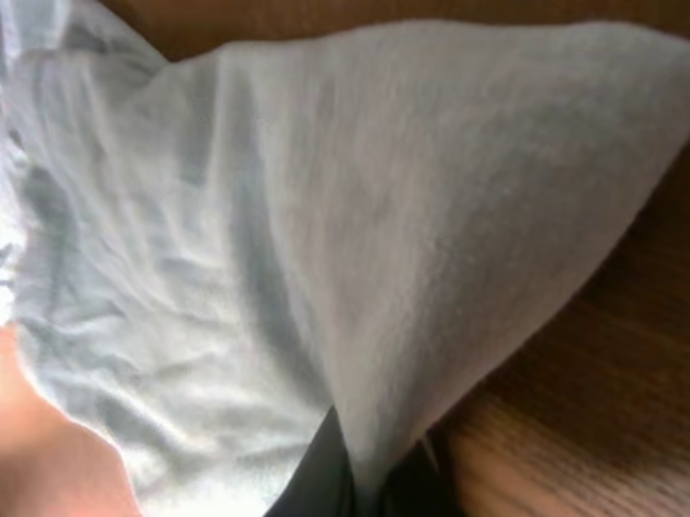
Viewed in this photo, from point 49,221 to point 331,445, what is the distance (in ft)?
0.565

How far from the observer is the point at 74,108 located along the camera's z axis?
0.555ft

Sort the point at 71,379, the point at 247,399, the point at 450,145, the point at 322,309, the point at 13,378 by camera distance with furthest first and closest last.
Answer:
the point at 13,378
the point at 71,379
the point at 247,399
the point at 322,309
the point at 450,145

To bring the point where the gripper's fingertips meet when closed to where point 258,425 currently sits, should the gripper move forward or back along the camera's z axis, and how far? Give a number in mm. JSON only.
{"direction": "forward", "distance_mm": 35}

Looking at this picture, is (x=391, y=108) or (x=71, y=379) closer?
(x=391, y=108)

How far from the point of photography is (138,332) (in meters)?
0.169

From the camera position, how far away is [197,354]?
0.474ft

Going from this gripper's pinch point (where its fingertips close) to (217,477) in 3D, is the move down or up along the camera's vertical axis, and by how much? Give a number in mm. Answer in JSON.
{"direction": "down", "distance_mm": 32}

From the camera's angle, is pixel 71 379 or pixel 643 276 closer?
pixel 643 276

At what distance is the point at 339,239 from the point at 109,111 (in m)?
0.104

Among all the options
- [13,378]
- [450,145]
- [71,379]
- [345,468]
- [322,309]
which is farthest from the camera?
[13,378]

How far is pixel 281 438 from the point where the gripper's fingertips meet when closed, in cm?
3.9

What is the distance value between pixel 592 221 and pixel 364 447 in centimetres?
5.5

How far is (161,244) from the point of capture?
0.488 feet

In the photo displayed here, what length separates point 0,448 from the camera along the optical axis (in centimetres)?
38.2

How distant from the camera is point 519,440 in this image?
0.099 meters

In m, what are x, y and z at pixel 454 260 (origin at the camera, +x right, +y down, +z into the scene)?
(0.020, 0.000, 0.084)

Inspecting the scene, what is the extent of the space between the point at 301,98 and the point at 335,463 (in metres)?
0.081

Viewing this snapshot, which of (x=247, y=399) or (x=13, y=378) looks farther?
(x=13, y=378)

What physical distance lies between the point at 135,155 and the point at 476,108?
11.3 centimetres

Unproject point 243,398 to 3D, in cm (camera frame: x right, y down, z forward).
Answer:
(-2.8, 3.9, 13.2)

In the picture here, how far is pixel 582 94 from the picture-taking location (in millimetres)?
76

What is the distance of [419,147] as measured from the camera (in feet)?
0.300

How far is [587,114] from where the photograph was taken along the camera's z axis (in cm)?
7.6

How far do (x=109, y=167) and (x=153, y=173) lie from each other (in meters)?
0.025

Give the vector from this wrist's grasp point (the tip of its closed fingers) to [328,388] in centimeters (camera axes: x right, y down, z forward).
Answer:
(-0.8, -0.4, 1.5)

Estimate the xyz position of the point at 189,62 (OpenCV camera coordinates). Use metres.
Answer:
(-0.047, -0.059, 0.143)
